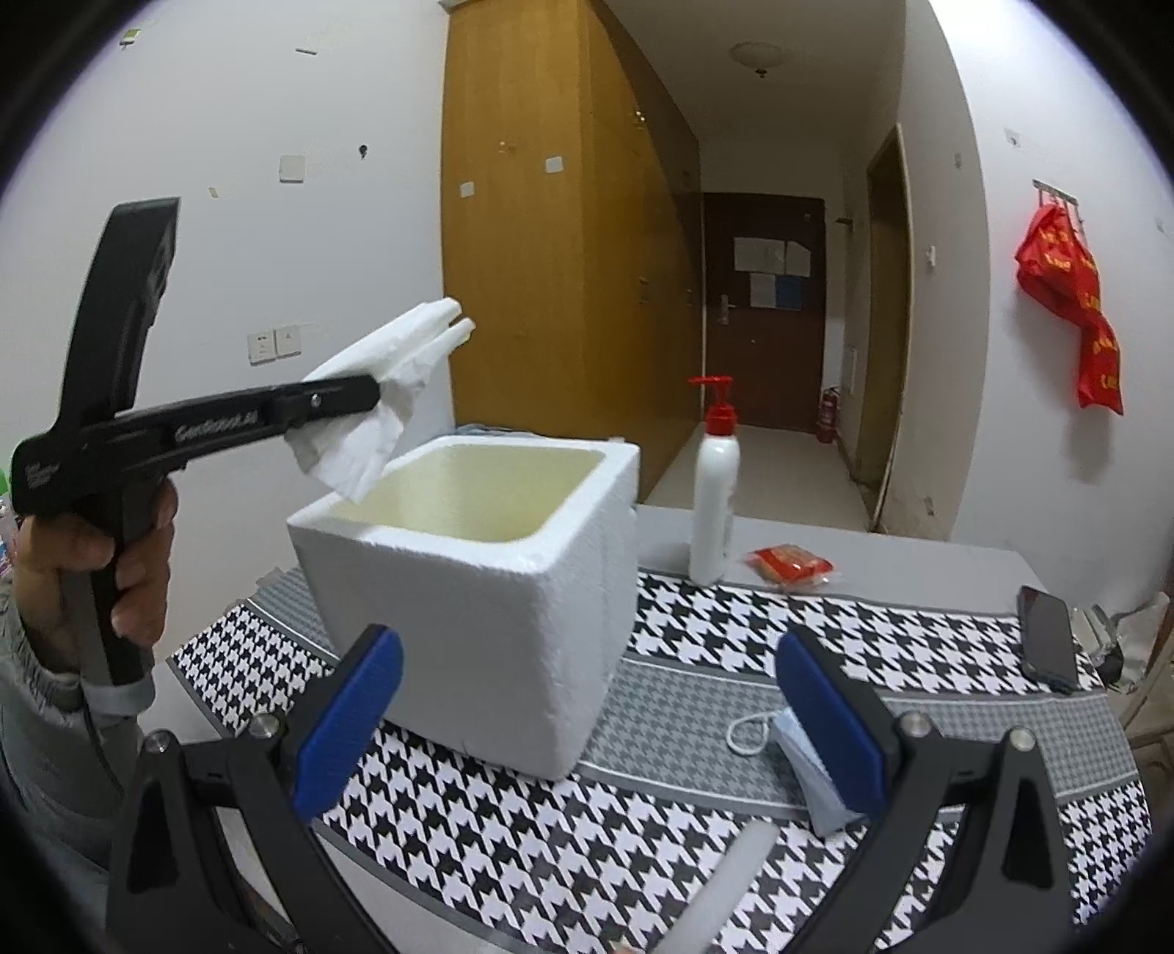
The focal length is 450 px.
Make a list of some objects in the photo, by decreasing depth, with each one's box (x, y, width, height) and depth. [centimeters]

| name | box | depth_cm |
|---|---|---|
| brown door | [704, 193, 122, 239] | 334.5 |
| red fire extinguisher | [817, 388, 22, 55] | 325.6 |
| wooden wardrobe | [442, 0, 259, 498] | 127.6 |
| red snack packet | [747, 545, 87, 42] | 41.5 |
| white pump bottle | [689, 376, 51, 210] | 38.5 |
| white foam box | [288, 436, 351, 343] | 17.6 |

